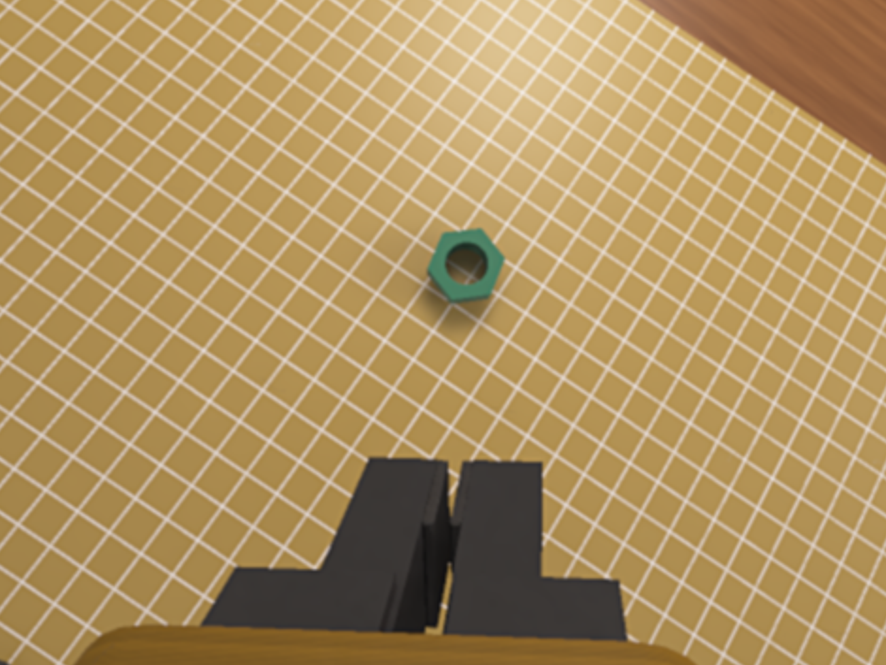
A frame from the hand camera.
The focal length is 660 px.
[INFO] pixel (85, 351) offset left or right of the jaws: Left by 146 mm.
[INFO] Wrist-cam up/down from the gripper's centerline toward the nut: Up.
[INFO] end effector approach distance the nut: 131 mm.
